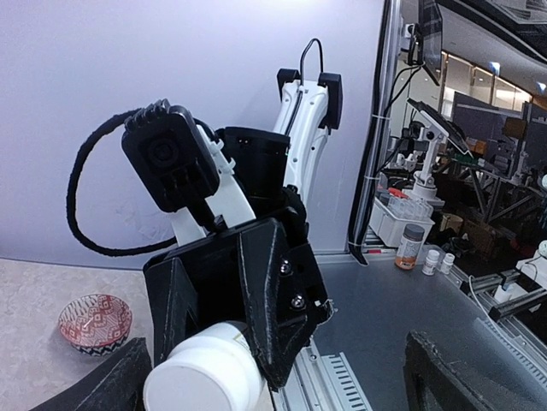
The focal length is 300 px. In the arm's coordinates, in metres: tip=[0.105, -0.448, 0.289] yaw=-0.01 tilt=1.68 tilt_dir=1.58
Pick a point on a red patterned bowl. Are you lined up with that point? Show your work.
Red patterned bowl: pixel (96, 321)
Where the gripper would land, going straight down: (278, 355)
Gap right in the image ≈ -0.269 m
Gap up in the image ≈ 0.248 m
Image right, in the arm's axes = (cos(yaw), sin(yaw)) = (cos(-0.01), sin(-0.01)) = (1.000, -0.010)
Image up, in the arm's axes = (-sin(yaw), cos(yaw)) = (0.010, 1.000)
Move = gap right * image right + gap up * image up = -0.269 * (1.000, -0.010) + 0.248 * (0.010, 1.000) = (-0.267, 0.251) m
New position = tip + move = (0.105, -0.448) + (-0.267, 0.251) = (-0.162, -0.197) m
Length of the move = sqrt((-0.267)^2 + 0.251^2) = 0.366 m
Lined up (within 0.02 m)? 0.366 >= 0.02, so no
